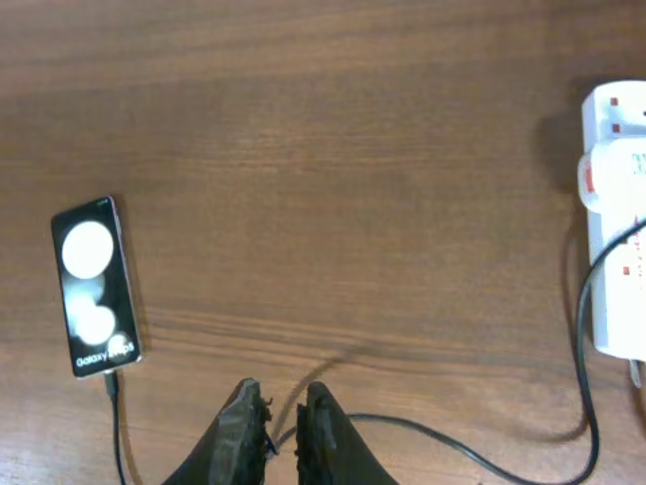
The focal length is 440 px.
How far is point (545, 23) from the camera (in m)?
0.386
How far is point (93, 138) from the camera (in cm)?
46.1
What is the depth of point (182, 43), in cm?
46.4
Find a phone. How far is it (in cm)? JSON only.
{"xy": [84, 227], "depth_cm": 43.2}
